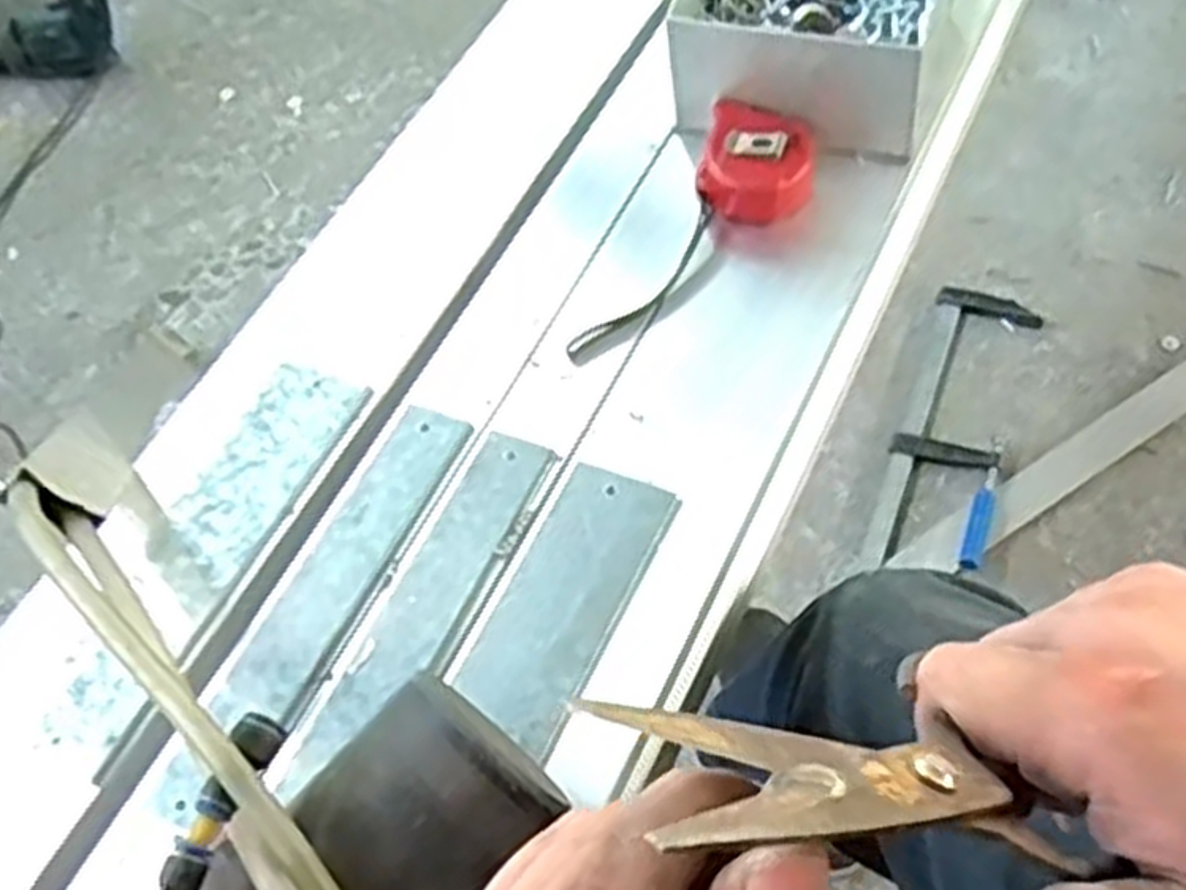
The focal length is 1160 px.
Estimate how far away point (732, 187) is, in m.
0.651
